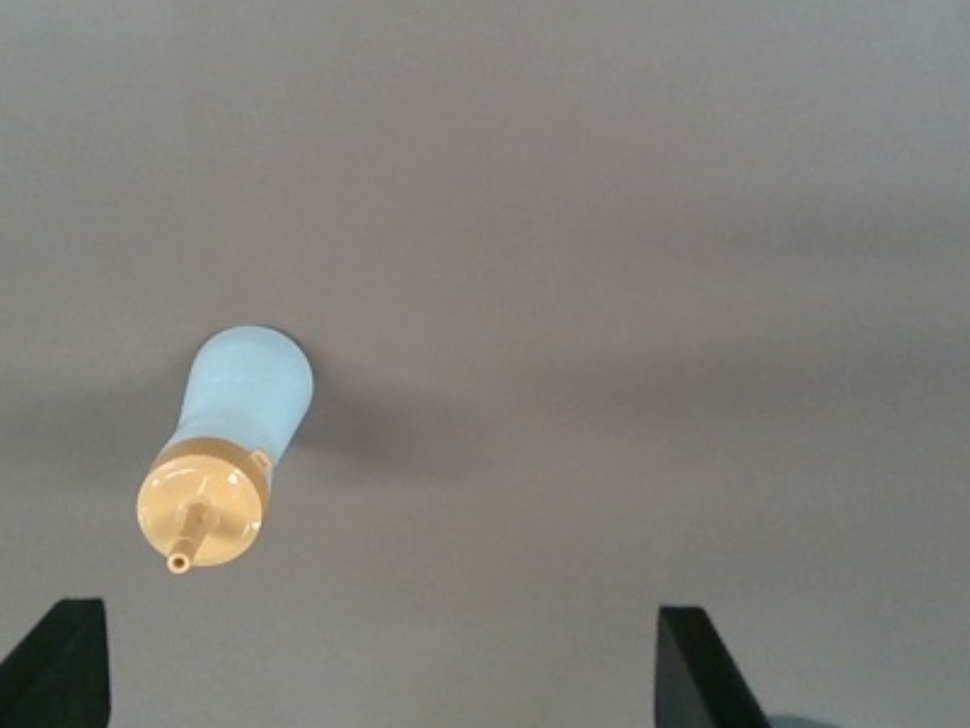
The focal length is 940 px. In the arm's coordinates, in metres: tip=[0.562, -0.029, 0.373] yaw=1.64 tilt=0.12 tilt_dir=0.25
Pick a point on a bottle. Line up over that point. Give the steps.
Bottle: at (206, 487)
Spot straight below the gripper: (410, 237)
Offset right in the image ~ -0.085 m
Offset up in the image ~ -0.074 m
Image right, in the arm's axes = (cos(yaw), sin(yaw)) = (cos(1.64), sin(1.64)) = (-0.069, 0.998)
Image up, in the arm's axes = (-sin(yaw), cos(yaw)) = (-0.998, -0.069)
Move = offset right * image right + offset up * image up = -0.085 * (-0.069, 0.998) + (-0.074) * (-0.998, -0.069) = (0.080, -0.080) m
New position = tip + move = (0.562, -0.029) + (0.080, -0.080) = (0.642, -0.109) m
Length of the move = sqrt(0.080**2 + (-0.080)**2) = 0.113 m
Lined up before the move (within 0.02 m)? 0.113 >= 0.02, so no
